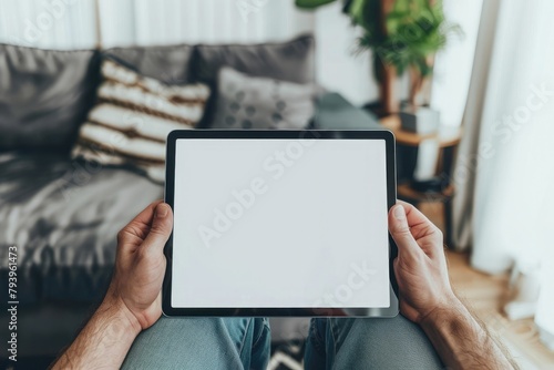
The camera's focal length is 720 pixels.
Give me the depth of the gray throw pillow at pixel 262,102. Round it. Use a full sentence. The gray throw pillow at pixel 262,102 has a depth from the camera of 9 ft.
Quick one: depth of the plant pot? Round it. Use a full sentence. The range from the camera to the plant pot is 10 ft.
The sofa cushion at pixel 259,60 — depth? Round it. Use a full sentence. In this image, the depth of the sofa cushion at pixel 259,60 is roughly 10 ft.
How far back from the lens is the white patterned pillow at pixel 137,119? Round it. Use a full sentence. The depth of the white patterned pillow at pixel 137,119 is 9 ft.
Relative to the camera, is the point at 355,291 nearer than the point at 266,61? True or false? True.
